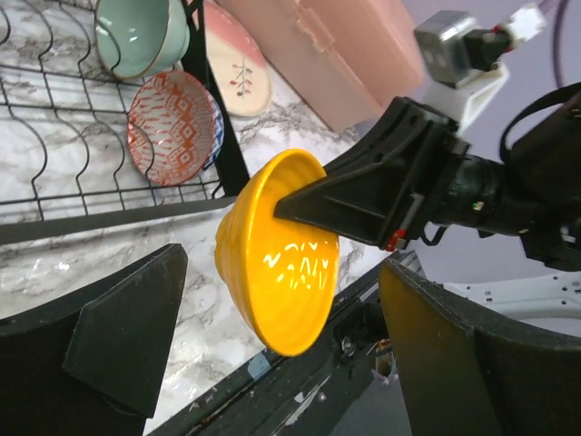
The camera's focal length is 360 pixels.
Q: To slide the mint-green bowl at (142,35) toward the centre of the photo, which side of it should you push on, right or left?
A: left
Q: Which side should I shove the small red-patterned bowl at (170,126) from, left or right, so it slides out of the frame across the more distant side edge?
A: left
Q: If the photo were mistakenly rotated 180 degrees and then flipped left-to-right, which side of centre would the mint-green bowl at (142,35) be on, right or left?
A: left
